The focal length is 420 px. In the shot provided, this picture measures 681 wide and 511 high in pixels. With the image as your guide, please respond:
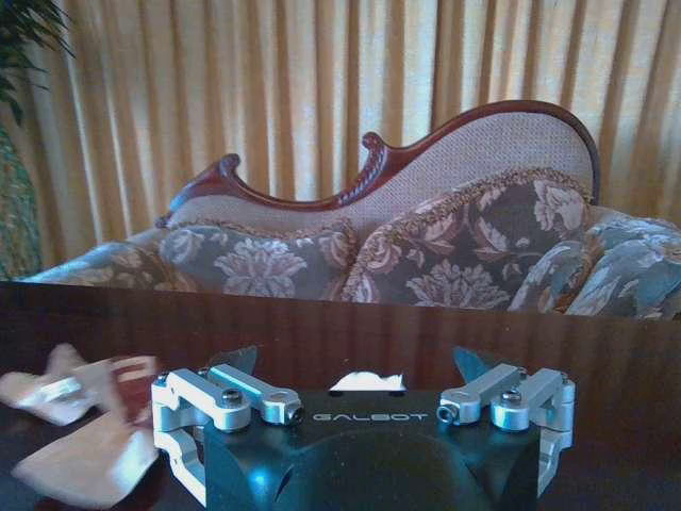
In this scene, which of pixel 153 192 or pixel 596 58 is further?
pixel 153 192

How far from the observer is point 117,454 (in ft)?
0.784

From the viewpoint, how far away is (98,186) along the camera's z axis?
2.329 meters

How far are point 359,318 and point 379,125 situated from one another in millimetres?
1758

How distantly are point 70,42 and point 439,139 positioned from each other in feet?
6.464

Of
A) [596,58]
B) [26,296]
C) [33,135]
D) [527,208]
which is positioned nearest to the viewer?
[26,296]

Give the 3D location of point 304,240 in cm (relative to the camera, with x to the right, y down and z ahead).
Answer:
(-10.9, -6.1, 146.1)

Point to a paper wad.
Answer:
(367, 380)

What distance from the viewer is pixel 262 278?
1430 mm

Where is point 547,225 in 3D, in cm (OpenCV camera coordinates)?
(63.3, -9.7, 124.2)

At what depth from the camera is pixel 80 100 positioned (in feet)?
7.245

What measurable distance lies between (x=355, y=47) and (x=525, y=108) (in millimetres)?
897

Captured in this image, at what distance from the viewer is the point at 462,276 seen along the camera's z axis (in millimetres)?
1297

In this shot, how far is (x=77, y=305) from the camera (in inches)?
18.70

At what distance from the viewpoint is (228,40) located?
6.630 feet

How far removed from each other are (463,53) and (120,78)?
172.6 centimetres

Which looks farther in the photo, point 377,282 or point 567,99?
point 567,99

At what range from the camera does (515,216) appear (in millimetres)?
1264
